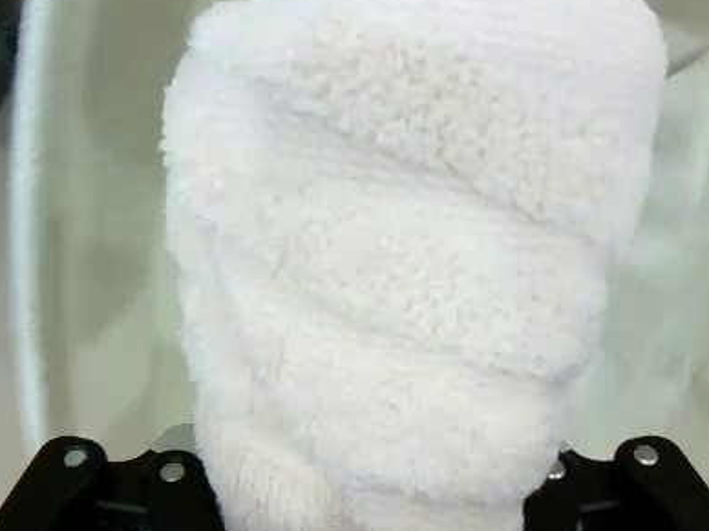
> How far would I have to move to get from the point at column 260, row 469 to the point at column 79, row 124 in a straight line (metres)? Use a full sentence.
The straight-line distance between the point at column 260, row 469 and the point at column 79, row 124 is 0.094 m.
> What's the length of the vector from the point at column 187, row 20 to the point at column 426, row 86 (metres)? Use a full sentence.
The segment joining the point at column 187, row 20 and the point at column 426, row 86 has a length of 0.179 m.
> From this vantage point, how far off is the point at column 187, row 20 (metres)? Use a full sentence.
The point at column 187, row 20 is at a depth of 0.224 m.
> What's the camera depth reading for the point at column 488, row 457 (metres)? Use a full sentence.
In this image, the depth of the point at column 488, row 457 is roughly 0.083 m.
